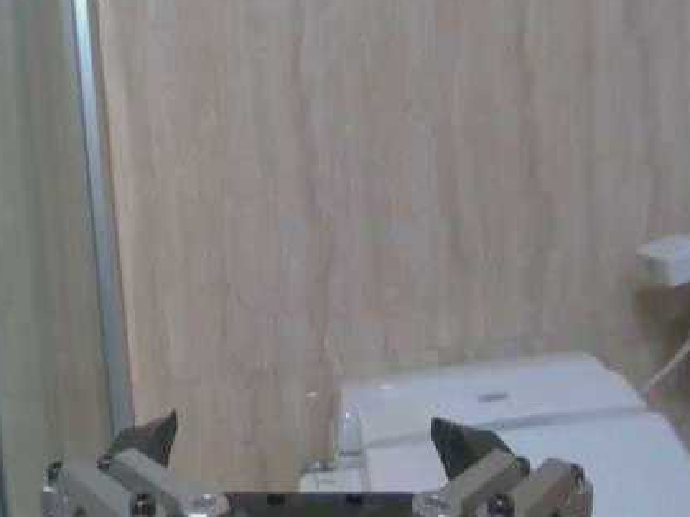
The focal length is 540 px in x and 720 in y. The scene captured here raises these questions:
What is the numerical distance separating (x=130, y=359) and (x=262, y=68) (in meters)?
0.439

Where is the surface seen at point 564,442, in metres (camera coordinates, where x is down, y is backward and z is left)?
(0.160, -0.644, -0.250)

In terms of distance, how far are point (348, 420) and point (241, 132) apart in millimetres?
403

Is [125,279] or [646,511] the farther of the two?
[125,279]

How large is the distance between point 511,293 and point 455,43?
332 millimetres

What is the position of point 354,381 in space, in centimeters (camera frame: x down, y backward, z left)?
(16.0, -92.8, -1.5)

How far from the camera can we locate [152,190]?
885 mm

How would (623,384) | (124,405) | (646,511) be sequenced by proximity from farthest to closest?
1. (124,405)
2. (623,384)
3. (646,511)

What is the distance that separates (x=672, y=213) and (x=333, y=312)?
589 millimetres

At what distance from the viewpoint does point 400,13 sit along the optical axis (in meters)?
0.906

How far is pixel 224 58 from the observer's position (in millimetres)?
885

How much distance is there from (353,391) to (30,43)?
1.996 feet

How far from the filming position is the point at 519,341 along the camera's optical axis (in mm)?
955

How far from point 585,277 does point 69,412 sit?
869 mm

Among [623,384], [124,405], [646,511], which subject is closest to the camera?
[646,511]

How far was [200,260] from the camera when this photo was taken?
0.895 m

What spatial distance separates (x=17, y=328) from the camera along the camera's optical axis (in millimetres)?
632

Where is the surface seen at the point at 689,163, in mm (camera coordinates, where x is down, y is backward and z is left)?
(-119, -965, -576)

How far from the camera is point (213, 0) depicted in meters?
0.880

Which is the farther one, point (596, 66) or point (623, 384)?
point (596, 66)

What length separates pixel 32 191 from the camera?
0.695 m

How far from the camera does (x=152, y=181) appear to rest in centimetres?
88.4

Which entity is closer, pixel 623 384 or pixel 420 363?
pixel 623 384
